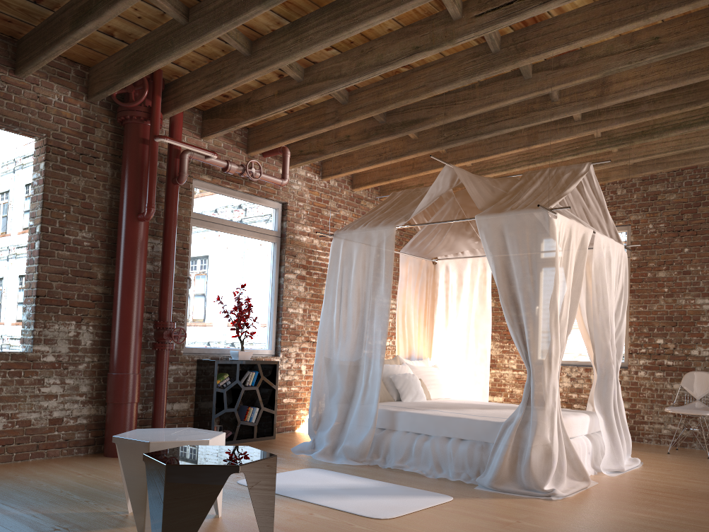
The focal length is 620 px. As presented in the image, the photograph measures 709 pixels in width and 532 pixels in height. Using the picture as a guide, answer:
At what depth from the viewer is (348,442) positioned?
5383 millimetres

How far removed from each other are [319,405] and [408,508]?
2.11 meters

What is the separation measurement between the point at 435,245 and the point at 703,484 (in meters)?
3.52

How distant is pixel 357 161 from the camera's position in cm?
754

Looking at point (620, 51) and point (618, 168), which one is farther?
point (618, 168)

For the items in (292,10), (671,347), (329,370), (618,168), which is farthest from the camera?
(618,168)

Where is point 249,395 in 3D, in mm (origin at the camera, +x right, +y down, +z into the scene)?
(-1111, 1386, 6629)

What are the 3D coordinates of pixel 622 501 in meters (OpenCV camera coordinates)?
(1.90, 1.66, 4.20)

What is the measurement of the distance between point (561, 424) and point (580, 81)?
2.82m

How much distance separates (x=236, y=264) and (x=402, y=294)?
186 cm

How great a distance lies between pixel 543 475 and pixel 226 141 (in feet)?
15.3

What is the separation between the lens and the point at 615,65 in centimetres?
502

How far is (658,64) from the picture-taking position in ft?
17.6

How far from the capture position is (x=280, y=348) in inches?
285

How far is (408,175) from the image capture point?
7.74 metres

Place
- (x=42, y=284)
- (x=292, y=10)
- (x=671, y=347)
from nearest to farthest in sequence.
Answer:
(x=292, y=10)
(x=42, y=284)
(x=671, y=347)

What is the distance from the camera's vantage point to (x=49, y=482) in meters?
4.37

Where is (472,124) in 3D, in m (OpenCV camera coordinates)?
(1.22, -1.45, 6.54)

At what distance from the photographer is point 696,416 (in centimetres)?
655

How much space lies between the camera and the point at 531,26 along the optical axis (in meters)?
4.90

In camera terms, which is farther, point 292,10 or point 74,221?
point 74,221

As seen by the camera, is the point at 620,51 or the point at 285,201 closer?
the point at 620,51

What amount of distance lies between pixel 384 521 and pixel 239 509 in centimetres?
90
